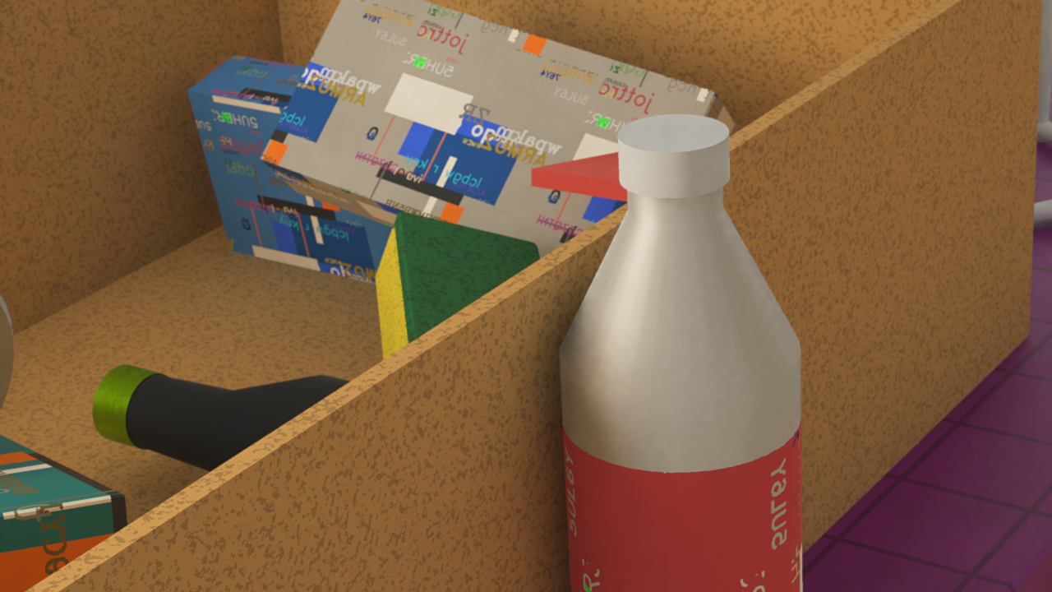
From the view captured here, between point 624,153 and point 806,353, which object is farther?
point 806,353

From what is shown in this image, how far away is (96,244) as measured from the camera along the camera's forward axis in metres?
1.078

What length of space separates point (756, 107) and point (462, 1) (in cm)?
15.7

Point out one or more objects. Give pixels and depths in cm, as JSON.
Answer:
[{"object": "box", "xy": [461, 120], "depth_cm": 95.0}]

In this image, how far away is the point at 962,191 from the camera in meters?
0.904

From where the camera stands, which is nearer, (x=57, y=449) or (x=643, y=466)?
(x=643, y=466)

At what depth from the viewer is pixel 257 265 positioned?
110.2cm

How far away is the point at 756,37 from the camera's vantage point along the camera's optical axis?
101.0cm

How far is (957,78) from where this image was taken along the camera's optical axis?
34.59 inches

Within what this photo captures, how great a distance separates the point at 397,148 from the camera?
0.956m

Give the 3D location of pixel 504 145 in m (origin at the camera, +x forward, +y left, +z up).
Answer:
(0.940, 0.009, 0.061)

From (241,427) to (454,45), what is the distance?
0.673 feet

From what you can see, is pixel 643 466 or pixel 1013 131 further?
pixel 1013 131

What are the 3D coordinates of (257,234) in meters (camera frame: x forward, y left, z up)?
(1.103, 0.126, 0.029)

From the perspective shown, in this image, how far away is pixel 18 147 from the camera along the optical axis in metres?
1.025

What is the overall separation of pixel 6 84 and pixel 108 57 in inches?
2.50

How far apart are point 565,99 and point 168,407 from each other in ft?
0.661

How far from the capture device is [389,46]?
0.975m
